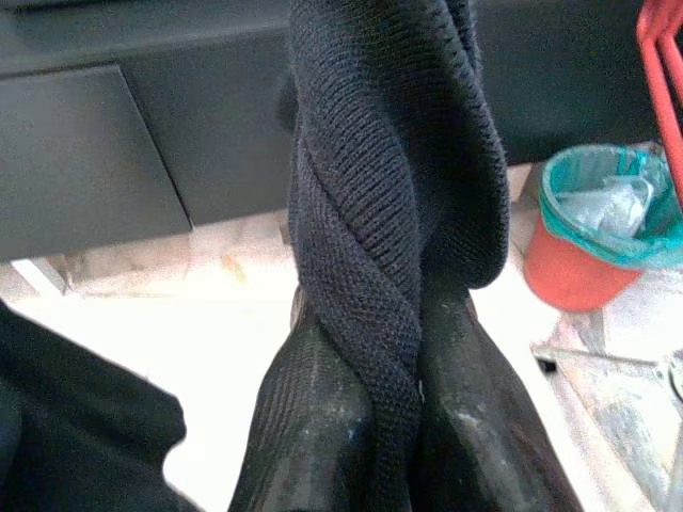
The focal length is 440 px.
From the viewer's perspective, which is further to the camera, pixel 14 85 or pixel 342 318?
pixel 14 85

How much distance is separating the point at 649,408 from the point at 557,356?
17.5 cm

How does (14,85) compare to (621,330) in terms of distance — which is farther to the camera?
(621,330)

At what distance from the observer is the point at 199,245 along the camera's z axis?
1.01 metres

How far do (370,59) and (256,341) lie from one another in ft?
2.77

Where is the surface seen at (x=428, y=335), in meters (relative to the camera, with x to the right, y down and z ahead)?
(0.012, 0.012, 0.065)

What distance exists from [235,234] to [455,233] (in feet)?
3.25

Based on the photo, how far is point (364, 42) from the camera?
0.207 ft

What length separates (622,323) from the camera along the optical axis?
34.47 inches

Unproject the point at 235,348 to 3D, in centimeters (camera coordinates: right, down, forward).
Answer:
(-22.0, 18.2, 85.5)

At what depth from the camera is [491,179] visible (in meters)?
0.07

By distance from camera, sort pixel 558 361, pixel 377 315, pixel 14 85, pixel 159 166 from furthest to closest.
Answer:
pixel 558 361 → pixel 159 166 → pixel 14 85 → pixel 377 315

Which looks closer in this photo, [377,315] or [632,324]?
[377,315]

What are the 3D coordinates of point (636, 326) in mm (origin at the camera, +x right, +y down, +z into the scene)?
(582, 142, 869)

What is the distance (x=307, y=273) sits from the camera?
6.5 centimetres

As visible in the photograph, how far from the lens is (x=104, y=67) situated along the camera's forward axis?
1.760ft

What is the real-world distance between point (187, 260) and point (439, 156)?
98.7 cm

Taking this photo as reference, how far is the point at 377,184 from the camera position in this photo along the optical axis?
2.44 inches

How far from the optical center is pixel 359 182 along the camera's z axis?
6.2 centimetres

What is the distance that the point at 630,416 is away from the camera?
757mm

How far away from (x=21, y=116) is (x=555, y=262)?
0.88 metres

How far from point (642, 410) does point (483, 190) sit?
2.966ft

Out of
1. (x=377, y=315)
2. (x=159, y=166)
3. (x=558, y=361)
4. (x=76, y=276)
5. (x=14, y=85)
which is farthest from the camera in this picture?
(x=76, y=276)
